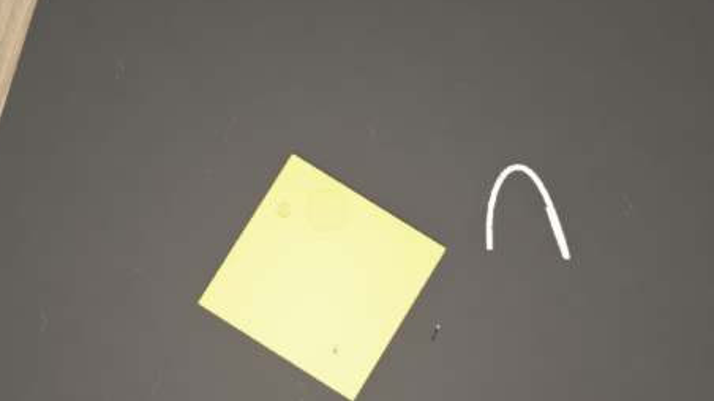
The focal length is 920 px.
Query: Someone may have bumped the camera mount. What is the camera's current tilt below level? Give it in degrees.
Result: 83
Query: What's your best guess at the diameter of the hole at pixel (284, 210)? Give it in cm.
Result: 2
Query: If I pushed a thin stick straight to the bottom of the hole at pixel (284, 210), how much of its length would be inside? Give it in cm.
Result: 1
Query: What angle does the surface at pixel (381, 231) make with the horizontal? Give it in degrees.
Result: 0
